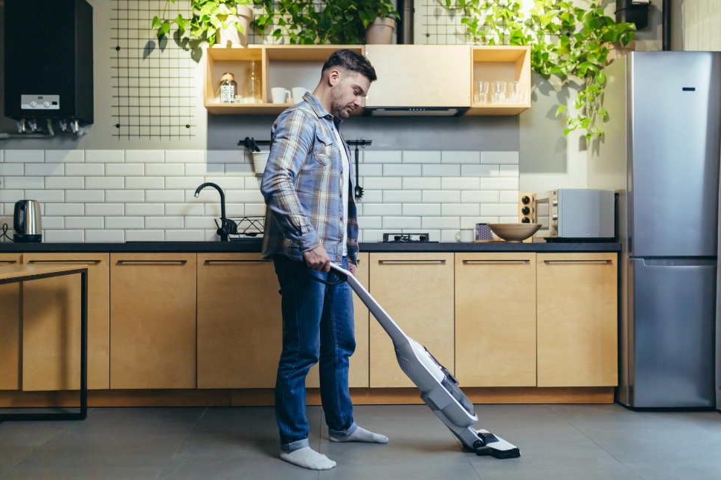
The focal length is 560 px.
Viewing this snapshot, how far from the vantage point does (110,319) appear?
2789 mm

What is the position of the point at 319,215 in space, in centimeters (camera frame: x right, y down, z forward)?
(-15, -9, 204)

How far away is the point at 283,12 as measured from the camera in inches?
133

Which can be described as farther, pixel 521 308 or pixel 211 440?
pixel 521 308

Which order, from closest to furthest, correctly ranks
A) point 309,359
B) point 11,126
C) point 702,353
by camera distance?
point 309,359 → point 702,353 → point 11,126

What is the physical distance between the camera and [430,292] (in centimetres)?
285

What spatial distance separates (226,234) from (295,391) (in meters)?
1.44

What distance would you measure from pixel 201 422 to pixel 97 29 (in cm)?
243

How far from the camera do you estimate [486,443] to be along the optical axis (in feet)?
7.09

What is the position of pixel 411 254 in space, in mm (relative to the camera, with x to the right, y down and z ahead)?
(259, 73, 2844)

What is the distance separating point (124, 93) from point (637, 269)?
121 inches

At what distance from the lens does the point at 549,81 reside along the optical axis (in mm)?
3500

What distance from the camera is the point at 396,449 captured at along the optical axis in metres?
2.22

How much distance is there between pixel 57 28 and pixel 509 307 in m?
2.89

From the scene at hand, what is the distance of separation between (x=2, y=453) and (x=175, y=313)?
0.91m

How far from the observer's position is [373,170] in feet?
11.4

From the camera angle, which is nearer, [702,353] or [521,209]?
[702,353]

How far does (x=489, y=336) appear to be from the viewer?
285cm

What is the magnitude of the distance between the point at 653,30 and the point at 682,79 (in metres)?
0.85

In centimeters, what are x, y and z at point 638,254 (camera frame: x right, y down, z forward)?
(138, 7, 282)

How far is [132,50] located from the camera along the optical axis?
3422mm

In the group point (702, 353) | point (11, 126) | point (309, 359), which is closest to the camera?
point (309, 359)

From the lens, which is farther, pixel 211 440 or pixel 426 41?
pixel 426 41
